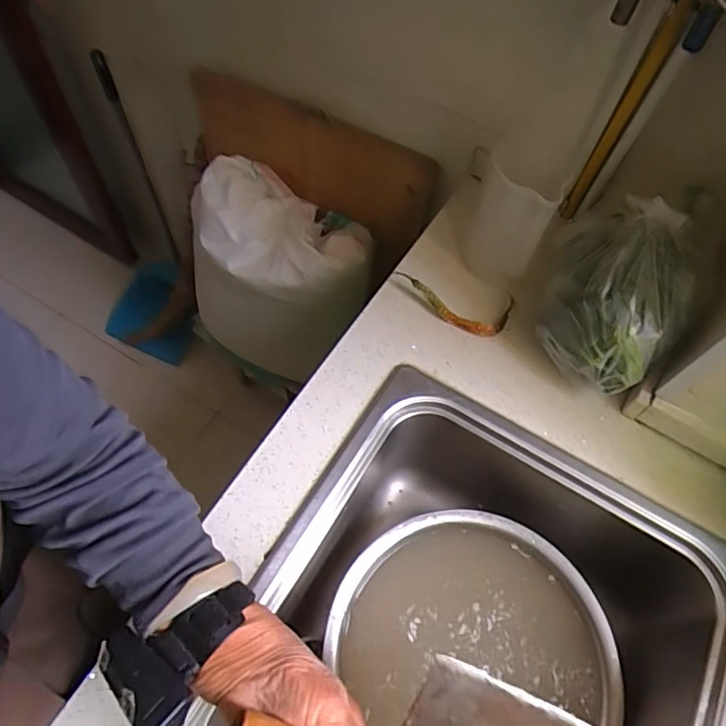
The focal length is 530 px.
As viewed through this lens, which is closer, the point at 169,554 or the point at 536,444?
the point at 169,554

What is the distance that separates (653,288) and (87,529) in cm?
54.6

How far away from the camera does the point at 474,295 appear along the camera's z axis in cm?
70.4

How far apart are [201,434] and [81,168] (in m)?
0.722

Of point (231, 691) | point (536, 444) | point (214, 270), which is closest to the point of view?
point (231, 691)

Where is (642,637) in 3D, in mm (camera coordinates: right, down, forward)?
(322, 316, 605)

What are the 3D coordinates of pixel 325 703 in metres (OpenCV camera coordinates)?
(-0.025, 0.223, 0.344)

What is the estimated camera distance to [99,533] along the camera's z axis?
0.351 m

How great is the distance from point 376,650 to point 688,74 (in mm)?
701

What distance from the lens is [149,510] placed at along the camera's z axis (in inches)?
14.34

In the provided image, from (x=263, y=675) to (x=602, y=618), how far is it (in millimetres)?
441

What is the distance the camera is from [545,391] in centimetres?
64.0

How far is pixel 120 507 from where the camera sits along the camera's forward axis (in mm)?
357

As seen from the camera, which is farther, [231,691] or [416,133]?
[416,133]

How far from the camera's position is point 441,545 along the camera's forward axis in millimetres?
659

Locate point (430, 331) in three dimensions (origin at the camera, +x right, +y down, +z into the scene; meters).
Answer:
(0.086, -0.039, 0.666)

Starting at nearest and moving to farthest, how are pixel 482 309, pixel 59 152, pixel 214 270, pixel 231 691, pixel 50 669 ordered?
pixel 231 691 → pixel 50 669 → pixel 482 309 → pixel 214 270 → pixel 59 152

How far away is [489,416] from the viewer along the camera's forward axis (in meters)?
0.607

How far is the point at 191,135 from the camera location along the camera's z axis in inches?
40.82

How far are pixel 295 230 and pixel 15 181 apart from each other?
983mm

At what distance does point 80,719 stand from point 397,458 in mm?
436

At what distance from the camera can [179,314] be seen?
53.93 inches

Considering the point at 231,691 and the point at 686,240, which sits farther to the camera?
the point at 686,240
